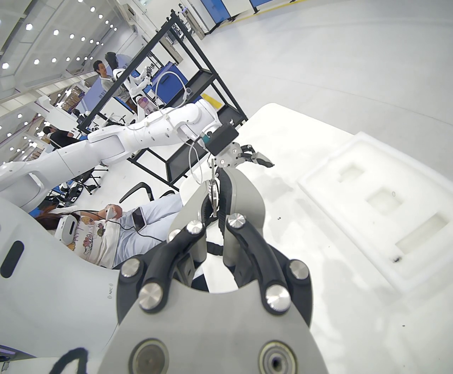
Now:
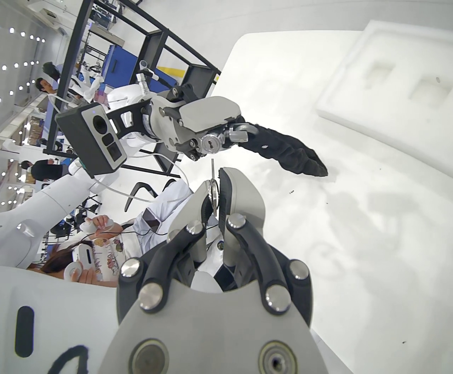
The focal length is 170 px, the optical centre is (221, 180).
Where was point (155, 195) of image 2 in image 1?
[152, 199]
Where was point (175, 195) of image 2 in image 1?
[168, 206]
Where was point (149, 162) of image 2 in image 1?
[159, 167]
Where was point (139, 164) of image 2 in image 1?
[149, 166]
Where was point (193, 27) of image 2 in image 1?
[242, 72]
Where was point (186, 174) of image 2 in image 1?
[185, 191]
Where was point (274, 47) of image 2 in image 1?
[289, 122]
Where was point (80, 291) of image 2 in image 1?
[61, 251]
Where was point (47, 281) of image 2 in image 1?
[43, 232]
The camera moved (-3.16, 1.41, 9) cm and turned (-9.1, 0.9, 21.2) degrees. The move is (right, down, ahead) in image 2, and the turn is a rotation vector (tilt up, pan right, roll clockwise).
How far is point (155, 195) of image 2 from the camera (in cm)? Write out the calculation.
Same point in image 1: (152, 199)
Lens distortion: small
Corrected for the turn = (152, 199) rotated by (9.1, -0.9, -21.2) degrees = (157, 196)
Disparity in x = 157 - 155 = 2 px, too small to triangulate
Depth by eye ≈ 111.9 cm
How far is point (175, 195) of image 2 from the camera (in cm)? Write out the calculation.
Same point in image 1: (168, 206)
Lens distortion: small
Corrected for the turn = (168, 206) rotated by (9.1, -0.9, -21.2) degrees = (174, 197)
Disparity in y = 197 - 195 = 2 px, too small to triangulate
Depth by eye ≈ 88.7 cm
